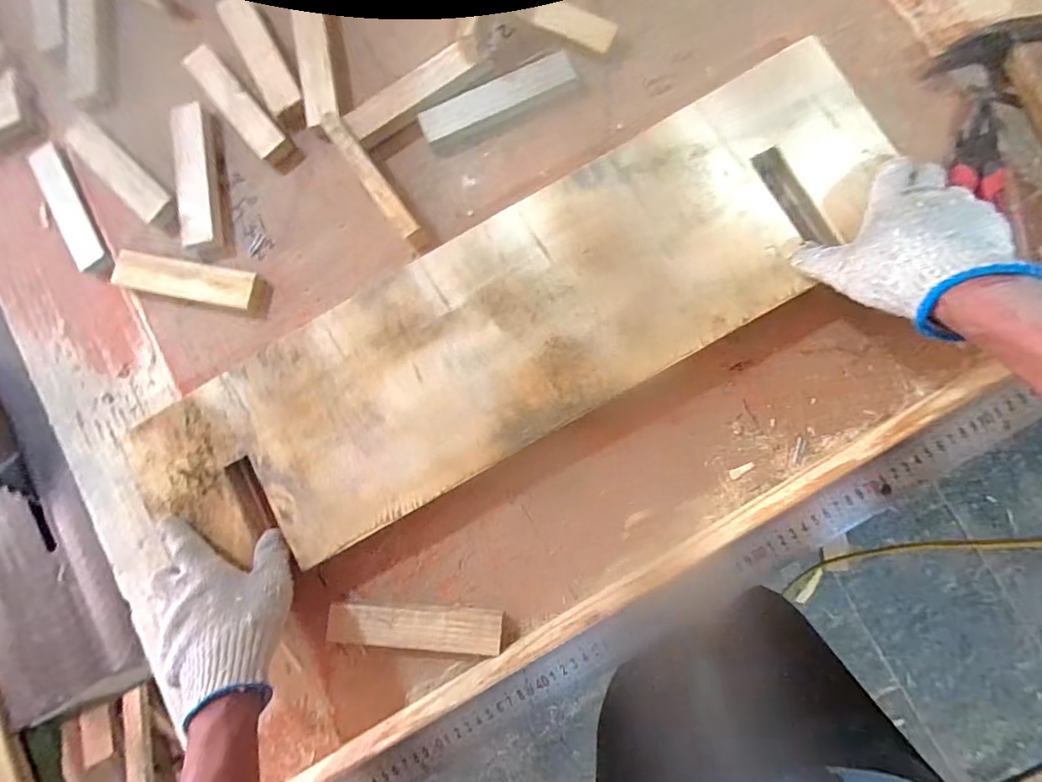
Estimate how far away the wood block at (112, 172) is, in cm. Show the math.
Opposite edges: (71, 124), (171, 223)
True span ≈ 14.8 cm
Span in the image = sqrt((171 - 71)^2 + (223 - 124)^2) = 141 px
Focal length ≈ 500 px
Depth = focal length * true span / span in the image = 500 * 14.8 / 141 = 52.5 cm
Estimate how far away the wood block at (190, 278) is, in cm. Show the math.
Opposite edges: (114, 266), (271, 297)
True span ≈ 16.3 cm
Span in the image = sqrt((271 - 114)^2 + (297 - 266)^2) = 160 px
Depth = focal length * true span / span in the image = 500 * 16.3 / 160 = 50.9 cm
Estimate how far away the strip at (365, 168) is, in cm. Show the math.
Opposite edges: (325, 116), (414, 235)
True span ≈ 14.6 cm
Span in the image = sqrt((414 - 325)^2 + (235 - 116)^2) = 149 px
Depth = focal length * true span / span in the image = 500 * 14.6 / 149 = 49.0 cm
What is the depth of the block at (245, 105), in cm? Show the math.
Opposite edges: (190, 52), (285, 162)
True span ≈ 15.3 cm
Span in the image = sqrt((285 - 190)^2 + (162 - 52)^2) = 145 px
Depth = focal length * true span / span in the image = 500 * 15.3 / 145 = 52.8 cm
